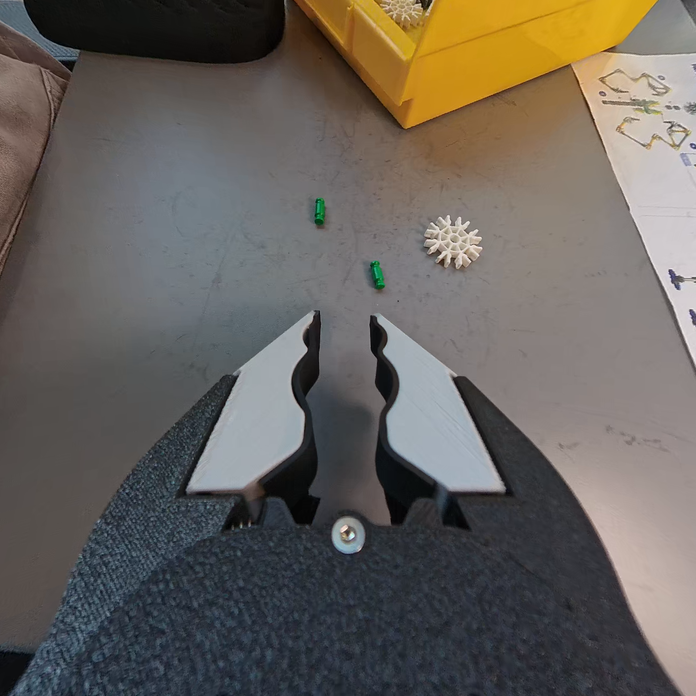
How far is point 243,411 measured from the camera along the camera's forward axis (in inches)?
3.24

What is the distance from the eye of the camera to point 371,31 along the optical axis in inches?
7.20

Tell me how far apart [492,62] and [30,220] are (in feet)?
1.065

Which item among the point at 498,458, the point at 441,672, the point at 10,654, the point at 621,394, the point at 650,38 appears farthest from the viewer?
the point at 650,38

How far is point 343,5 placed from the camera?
0.626 feet

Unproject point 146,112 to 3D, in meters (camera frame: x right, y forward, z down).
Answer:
(-0.144, 0.209, -0.169)

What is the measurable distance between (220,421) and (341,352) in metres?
0.096

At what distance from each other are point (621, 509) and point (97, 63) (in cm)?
45.2

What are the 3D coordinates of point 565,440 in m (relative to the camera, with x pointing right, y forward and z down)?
(0.122, 0.164, 0.052)

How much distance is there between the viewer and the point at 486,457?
2.78 inches

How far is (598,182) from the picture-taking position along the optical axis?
0.229 meters

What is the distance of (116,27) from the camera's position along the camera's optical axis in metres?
0.211

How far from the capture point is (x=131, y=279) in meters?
0.171

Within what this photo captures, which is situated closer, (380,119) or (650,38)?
(380,119)

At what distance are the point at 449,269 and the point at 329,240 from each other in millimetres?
81

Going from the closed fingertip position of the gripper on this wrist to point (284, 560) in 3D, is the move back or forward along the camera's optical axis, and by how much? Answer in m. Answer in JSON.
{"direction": "back", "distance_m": 0.104}

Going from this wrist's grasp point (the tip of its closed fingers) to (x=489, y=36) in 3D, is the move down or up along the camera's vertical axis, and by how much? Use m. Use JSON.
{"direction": "up", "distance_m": 0.186}

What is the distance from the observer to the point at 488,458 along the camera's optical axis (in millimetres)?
70

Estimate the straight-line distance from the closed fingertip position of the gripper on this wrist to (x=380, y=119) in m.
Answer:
0.184

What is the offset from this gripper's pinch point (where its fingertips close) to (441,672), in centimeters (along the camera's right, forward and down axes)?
(1.2, -11.5, 5.7)

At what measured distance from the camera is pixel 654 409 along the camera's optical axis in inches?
6.87

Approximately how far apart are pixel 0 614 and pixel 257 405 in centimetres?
15.4

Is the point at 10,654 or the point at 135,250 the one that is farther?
the point at 135,250

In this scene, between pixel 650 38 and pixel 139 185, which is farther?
pixel 650 38

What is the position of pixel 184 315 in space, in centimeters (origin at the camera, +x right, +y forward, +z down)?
(-9.4, 16.7, -1.9)

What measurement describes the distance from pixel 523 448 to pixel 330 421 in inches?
3.94

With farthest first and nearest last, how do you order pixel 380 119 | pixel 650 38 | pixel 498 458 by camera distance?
pixel 650 38 → pixel 380 119 → pixel 498 458
